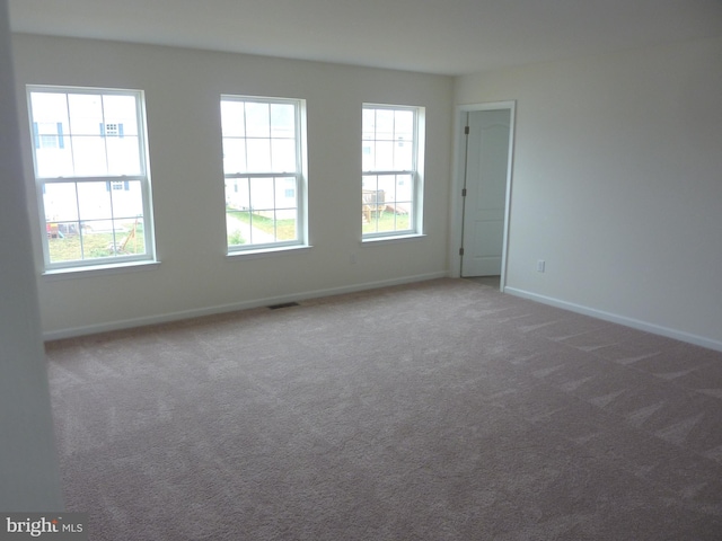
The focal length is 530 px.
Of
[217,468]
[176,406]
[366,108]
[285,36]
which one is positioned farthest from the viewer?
[366,108]

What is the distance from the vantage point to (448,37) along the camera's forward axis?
4.02m

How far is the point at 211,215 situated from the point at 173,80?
3.99ft

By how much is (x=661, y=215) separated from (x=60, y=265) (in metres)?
5.06

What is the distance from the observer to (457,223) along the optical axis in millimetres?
6590

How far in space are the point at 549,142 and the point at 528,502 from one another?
3870 mm

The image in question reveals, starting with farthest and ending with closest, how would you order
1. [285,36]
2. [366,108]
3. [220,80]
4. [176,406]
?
[366,108]
[220,80]
[285,36]
[176,406]

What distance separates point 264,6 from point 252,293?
114 inches

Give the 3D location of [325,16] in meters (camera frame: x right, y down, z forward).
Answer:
(-0.23, -1.63, 3.40)

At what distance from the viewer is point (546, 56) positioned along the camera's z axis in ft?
15.9

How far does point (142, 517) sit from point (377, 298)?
3717mm

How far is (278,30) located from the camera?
3.84 meters

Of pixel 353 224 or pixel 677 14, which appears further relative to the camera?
pixel 353 224

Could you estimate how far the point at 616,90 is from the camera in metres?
4.64

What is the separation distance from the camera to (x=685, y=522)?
228 centimetres

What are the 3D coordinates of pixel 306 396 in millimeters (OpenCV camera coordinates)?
(-355, 816, 3436)

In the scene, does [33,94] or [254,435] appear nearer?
[254,435]

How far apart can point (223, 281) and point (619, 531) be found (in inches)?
156

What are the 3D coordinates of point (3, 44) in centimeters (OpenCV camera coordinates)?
(-33, -21, 50)

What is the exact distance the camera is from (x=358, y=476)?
2594 mm

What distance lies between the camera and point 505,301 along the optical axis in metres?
5.64

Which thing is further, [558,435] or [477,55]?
[477,55]

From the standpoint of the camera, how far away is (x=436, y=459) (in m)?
2.73
